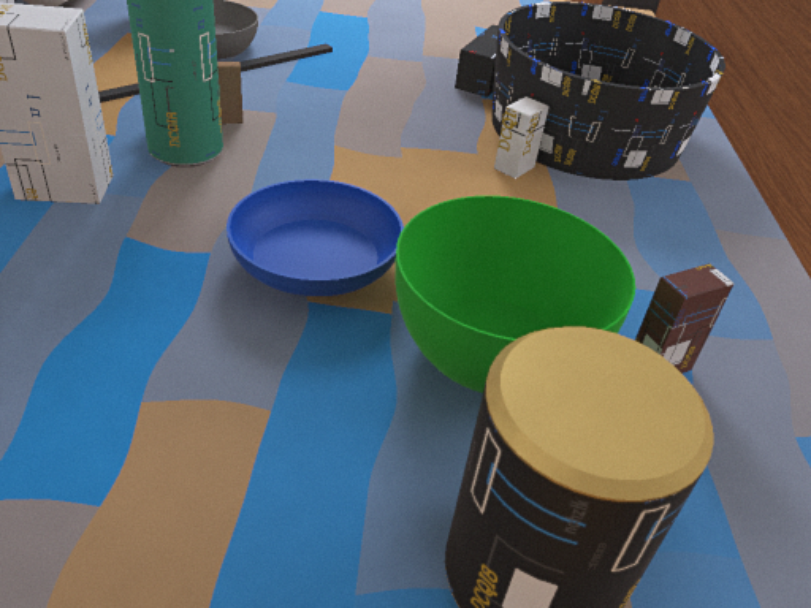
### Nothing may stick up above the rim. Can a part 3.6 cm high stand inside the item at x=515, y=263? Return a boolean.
True

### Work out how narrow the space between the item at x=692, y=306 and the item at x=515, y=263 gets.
About 1.4 cm.

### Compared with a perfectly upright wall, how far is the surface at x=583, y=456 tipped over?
About 90 deg.

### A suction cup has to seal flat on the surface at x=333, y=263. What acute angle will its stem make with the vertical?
About 0 deg.

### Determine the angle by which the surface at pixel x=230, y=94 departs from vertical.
About 0 deg.

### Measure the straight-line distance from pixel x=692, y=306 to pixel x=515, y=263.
About 10.5 cm.

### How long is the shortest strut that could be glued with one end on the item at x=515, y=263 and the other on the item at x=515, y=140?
About 13.4 cm.

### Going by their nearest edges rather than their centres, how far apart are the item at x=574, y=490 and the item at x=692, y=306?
About 10.1 cm.

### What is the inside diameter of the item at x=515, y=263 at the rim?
About 11.7 cm.

